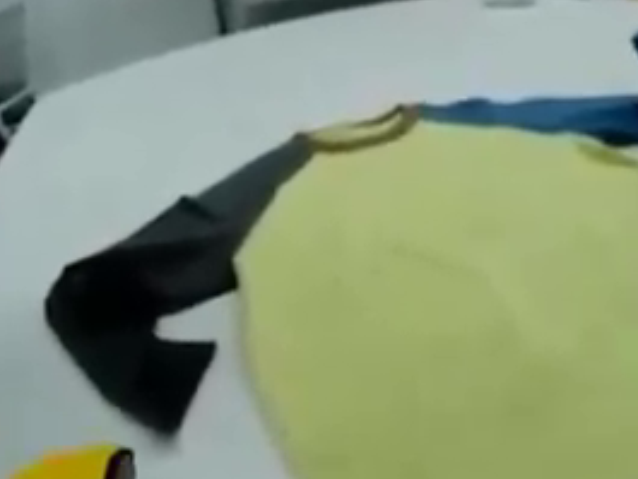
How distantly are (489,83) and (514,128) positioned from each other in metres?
0.158

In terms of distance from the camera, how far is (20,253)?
1.443 ft

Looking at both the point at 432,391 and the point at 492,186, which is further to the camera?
the point at 492,186

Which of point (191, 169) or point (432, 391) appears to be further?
point (191, 169)

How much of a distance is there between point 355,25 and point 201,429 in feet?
2.944

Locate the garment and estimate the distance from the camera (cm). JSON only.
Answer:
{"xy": [501, 311], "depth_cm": 28.0}

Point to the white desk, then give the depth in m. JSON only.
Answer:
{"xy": [140, 143], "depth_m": 0.601}

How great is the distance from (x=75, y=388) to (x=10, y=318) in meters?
0.122

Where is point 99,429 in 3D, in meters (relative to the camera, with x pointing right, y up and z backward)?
(-0.131, -0.107, -0.262)

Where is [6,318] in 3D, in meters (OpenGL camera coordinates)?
(-0.262, -0.066, -0.361)

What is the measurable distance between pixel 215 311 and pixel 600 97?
1.563ft

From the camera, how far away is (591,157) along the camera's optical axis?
0.398 meters

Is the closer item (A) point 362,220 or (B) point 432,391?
(B) point 432,391

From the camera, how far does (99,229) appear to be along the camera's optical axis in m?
0.447

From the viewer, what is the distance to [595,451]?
0.637ft

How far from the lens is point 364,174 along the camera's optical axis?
1.439 feet

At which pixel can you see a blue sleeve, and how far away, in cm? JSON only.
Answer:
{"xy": [598, 114], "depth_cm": 45.8}

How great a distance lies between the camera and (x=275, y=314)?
1.031 feet

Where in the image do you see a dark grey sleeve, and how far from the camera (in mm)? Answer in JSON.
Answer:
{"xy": [152, 299], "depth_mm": 340}

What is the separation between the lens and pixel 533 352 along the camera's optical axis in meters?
0.251

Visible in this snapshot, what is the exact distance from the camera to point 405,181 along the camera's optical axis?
0.416 m
